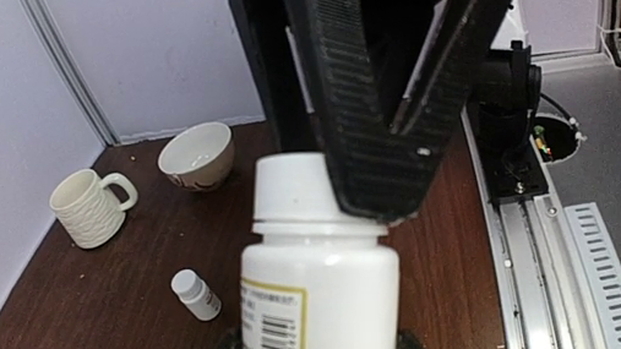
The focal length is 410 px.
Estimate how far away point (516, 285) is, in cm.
34.2
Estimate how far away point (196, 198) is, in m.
0.59
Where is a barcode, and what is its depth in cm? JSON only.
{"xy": [279, 339], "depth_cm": 6.9}
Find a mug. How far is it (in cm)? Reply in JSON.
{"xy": [86, 205], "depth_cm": 52.6}
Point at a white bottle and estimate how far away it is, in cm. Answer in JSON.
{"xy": [320, 281], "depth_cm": 6.9}
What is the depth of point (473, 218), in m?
0.42
